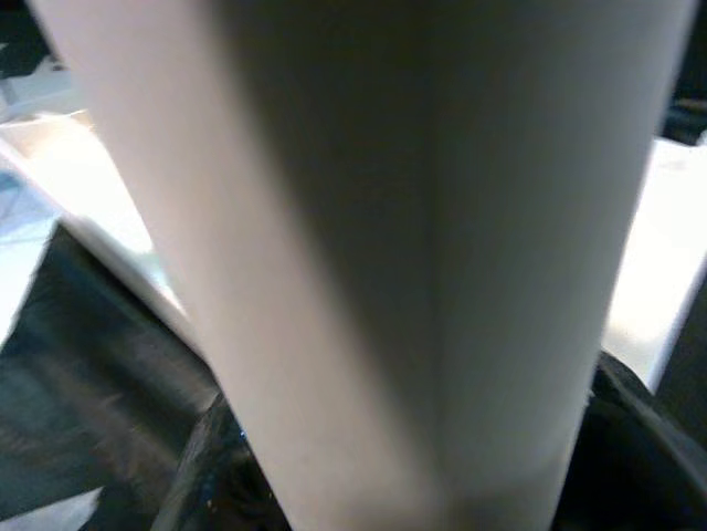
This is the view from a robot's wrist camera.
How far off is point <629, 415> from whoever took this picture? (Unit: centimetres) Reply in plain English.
It's roughly 6.1 cm from the lens.
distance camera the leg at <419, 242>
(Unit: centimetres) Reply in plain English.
I'd estimate 4.4 cm.
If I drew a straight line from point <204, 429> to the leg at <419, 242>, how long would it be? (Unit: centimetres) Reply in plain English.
It comes to 4.4 cm.
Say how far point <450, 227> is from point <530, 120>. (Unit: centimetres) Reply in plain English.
Somewhere around 1.2 cm.
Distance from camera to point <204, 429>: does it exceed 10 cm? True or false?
False.
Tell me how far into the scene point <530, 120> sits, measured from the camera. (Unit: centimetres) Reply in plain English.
Looks like 4.1 cm.
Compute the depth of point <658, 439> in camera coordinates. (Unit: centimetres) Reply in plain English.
About 5.8 cm.
